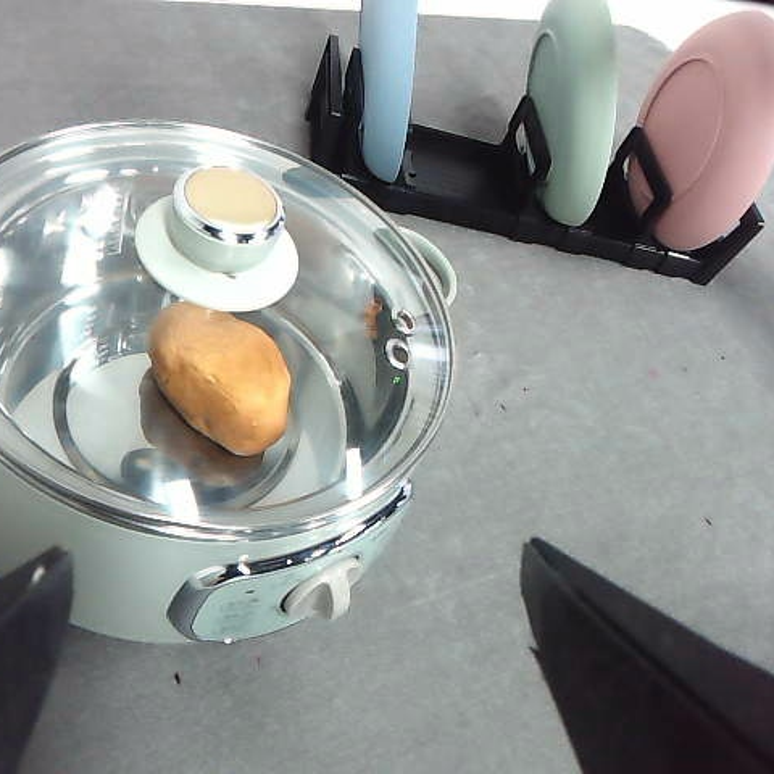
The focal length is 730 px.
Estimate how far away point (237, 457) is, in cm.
39.8
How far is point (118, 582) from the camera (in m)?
0.294
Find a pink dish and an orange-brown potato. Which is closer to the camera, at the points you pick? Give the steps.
Pink dish: pixel (715, 129), depth ≈ 58.4 cm
Orange-brown potato: pixel (223, 376), depth ≈ 36.3 cm
Compare the depths: 36.3 < 58.4
Answer: orange-brown potato
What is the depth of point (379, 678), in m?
0.397
